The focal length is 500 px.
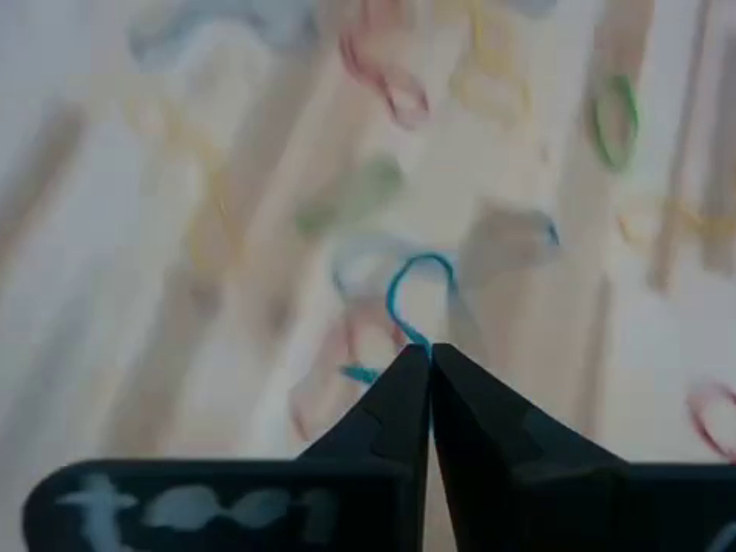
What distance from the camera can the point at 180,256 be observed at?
311 mm

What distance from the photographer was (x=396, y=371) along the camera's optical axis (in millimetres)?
90

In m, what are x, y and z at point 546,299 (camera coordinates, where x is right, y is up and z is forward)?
(0.114, -0.015, 0.311)

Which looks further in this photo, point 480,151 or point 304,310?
point 480,151

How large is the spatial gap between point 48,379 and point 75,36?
24.1cm

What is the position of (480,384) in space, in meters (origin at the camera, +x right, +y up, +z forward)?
(0.019, -0.018, 0.083)

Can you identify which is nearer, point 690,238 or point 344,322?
point 344,322

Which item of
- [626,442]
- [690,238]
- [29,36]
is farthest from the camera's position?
[29,36]

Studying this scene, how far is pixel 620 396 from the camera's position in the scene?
0.29 m

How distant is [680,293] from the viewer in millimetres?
315

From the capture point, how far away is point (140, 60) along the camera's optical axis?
0.35 metres

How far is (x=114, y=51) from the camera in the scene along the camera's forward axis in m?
0.35

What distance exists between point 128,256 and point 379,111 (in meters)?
0.19

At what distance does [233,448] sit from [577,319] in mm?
220

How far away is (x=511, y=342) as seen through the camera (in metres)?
0.30

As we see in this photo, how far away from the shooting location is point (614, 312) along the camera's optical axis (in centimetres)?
31.0

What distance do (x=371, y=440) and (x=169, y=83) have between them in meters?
0.35
